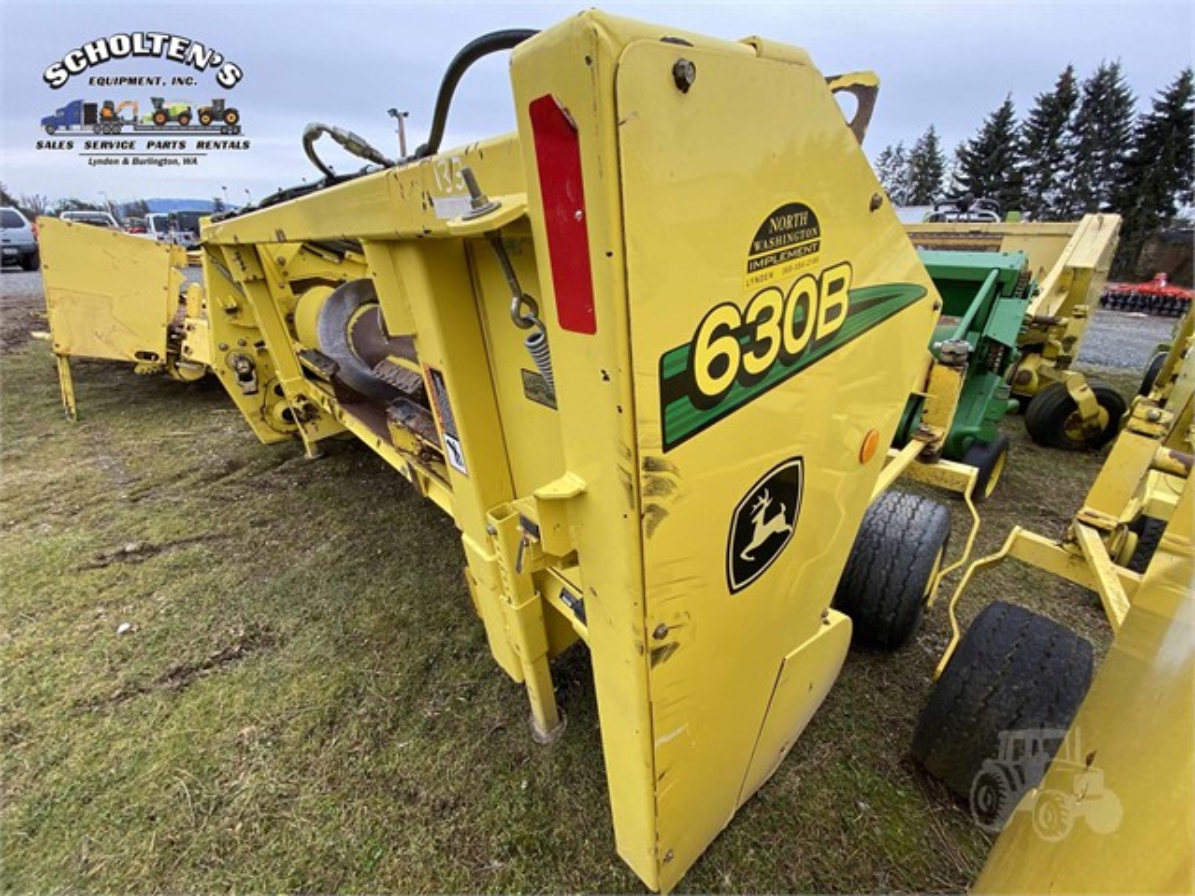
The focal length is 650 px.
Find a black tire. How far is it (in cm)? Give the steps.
Pixel: (999, 691)
Edge pixels: (924, 765), (1065, 627)
Apparent span = √((1065 − 924)² + (765 − 627)²) = 197 px
Actual span ≈ 39.0 cm
Distance from the camera = focal length × actual span / apparent span = 650 × 39.0 / 197 = 128.7 cm
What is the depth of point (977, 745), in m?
1.296
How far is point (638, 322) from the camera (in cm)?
70.7
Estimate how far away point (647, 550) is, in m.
0.822
